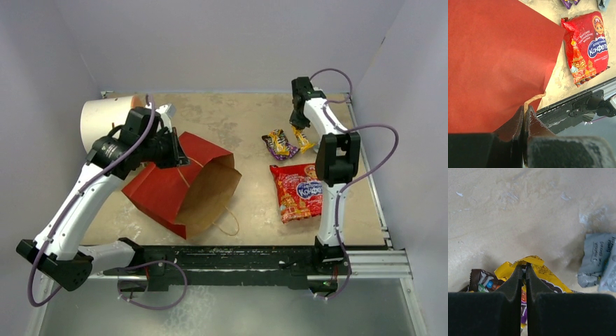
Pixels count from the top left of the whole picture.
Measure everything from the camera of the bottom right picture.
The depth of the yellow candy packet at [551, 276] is 6.2 in.
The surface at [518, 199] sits 7.1 in from the camera.
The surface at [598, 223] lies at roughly 8.0 in from the camera.
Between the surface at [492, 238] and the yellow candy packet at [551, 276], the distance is 3.9 in.
